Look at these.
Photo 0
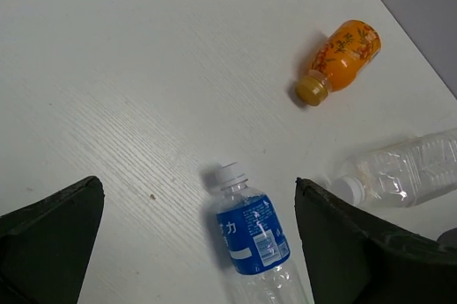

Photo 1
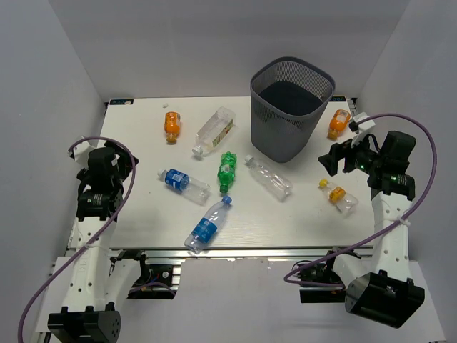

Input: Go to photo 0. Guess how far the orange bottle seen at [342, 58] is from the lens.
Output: ~430 mm
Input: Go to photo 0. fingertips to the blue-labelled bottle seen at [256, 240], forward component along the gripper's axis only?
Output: ~67 mm
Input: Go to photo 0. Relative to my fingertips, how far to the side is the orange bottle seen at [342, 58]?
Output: Right 168 mm
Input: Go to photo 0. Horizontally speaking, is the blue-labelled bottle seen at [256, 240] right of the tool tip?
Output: Yes
